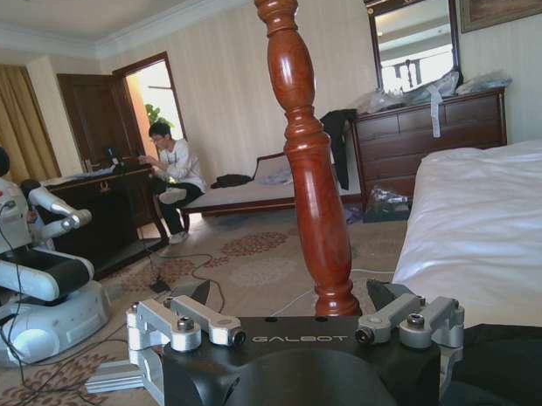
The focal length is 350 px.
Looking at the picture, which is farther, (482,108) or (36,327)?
(482,108)

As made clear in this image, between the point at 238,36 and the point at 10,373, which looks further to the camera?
the point at 238,36

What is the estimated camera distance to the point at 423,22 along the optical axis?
3073 mm

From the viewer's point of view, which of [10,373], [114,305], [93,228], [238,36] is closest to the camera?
[10,373]

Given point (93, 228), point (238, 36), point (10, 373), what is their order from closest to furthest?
point (10, 373) < point (93, 228) < point (238, 36)

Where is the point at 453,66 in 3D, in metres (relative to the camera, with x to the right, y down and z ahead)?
(1.618, -1.211, 3.061)

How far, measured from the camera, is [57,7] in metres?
3.48

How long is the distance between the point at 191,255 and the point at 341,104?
212.6 centimetres

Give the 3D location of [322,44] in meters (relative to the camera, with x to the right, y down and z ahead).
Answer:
(0.516, -1.608, 3.497)

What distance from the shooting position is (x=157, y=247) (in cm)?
333.4

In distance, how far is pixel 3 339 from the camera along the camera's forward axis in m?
1.69

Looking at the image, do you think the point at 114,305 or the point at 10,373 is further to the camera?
the point at 114,305

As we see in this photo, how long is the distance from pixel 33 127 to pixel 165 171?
2.08 meters

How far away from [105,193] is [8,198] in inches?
41.74

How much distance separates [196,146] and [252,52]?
133.0 centimetres

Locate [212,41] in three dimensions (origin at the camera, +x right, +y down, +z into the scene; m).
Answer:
(-0.666, -1.849, 3.955)

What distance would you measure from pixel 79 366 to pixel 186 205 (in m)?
2.17

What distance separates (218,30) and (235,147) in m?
1.32

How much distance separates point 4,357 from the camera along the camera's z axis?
172.5 cm

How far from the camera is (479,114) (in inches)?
106.77

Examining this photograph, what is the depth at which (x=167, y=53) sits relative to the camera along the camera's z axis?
4227 mm

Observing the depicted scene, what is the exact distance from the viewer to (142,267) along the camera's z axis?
2884 millimetres

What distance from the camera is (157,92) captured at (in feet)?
14.76
